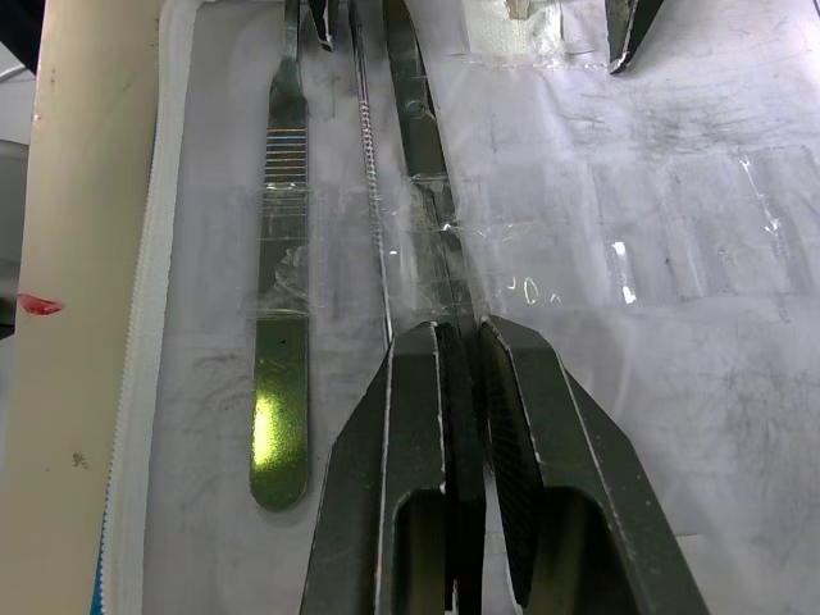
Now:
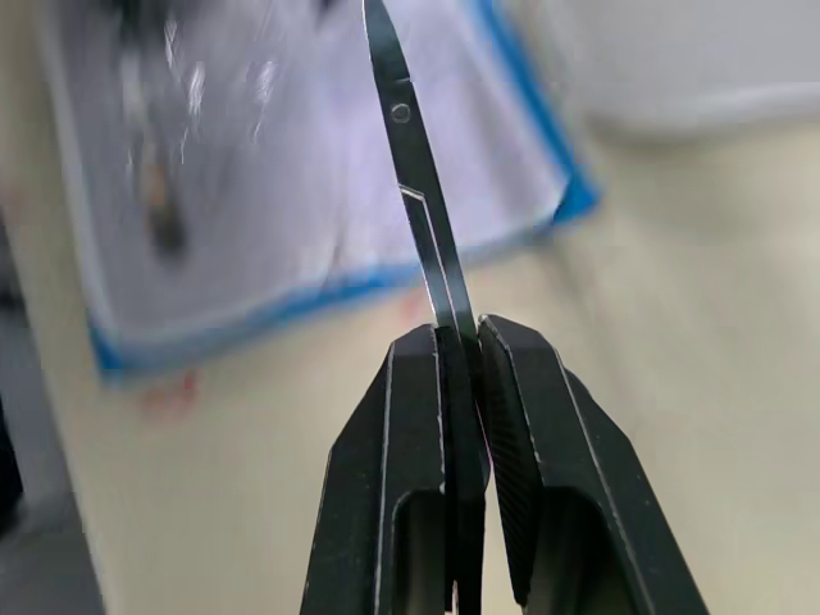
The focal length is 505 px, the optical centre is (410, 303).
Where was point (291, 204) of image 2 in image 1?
hidden
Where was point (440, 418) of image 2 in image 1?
on the gripper
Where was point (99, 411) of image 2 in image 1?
out of view
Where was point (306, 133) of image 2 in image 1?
[581, 254]
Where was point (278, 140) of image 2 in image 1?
[529, 251]
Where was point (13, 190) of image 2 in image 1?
[63, 208]
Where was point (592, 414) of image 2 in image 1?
on the gripper
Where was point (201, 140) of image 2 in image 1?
[395, 213]
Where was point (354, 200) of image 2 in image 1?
[650, 408]
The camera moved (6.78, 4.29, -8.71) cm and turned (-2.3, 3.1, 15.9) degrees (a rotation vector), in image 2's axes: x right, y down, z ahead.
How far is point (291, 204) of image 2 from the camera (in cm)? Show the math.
In image 1: hidden, so can't triangulate
Depth ~ 19.2 cm
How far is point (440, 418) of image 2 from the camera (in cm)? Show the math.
In image 1: it moves with the camera, so can't triangulate
Depth ~ 6.5 cm
